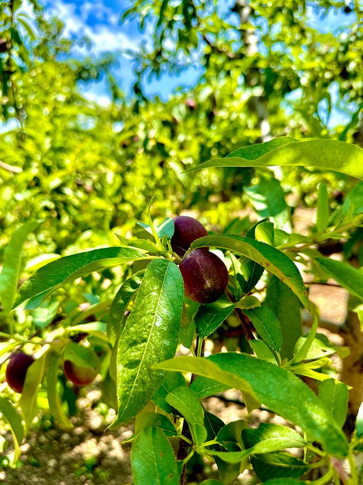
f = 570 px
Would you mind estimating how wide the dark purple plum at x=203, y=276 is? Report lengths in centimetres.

about 3.5 cm

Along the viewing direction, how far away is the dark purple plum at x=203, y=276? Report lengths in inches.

about 16.8 in

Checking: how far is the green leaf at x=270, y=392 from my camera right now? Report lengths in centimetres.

about 32.5 cm

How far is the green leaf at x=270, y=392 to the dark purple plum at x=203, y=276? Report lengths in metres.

about 0.123 m

